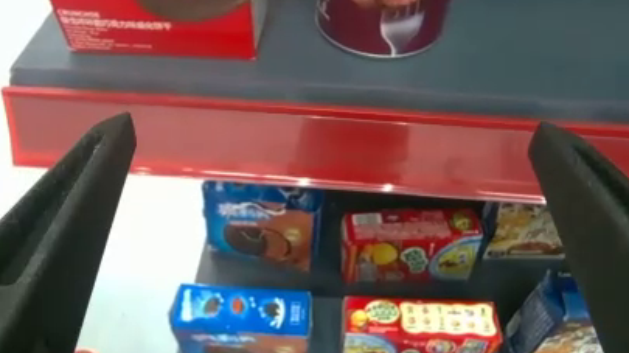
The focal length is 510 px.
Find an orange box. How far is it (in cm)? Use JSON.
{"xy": [407, 335], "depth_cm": 46.9}
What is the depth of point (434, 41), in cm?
24.8
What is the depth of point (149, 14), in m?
0.231
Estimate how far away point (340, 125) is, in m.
0.229
